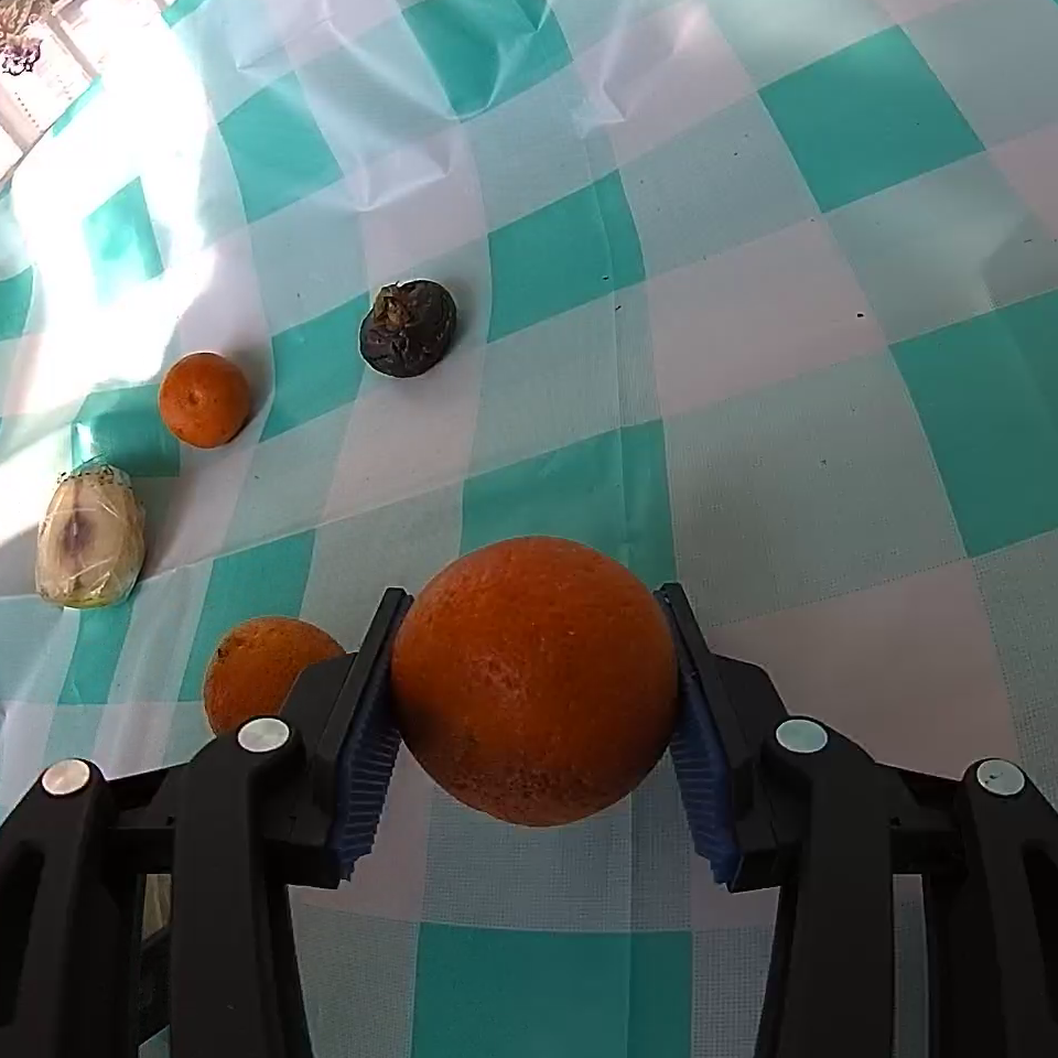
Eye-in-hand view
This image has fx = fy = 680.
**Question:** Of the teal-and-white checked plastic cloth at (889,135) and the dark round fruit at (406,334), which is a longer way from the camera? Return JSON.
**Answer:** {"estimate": "dark round fruit"}

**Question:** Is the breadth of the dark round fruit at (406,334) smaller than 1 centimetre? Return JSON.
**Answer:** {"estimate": false}

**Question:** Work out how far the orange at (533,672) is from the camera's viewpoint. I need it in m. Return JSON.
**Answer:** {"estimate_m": 0.085}

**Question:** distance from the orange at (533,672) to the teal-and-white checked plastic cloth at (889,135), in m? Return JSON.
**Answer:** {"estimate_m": 0.178}

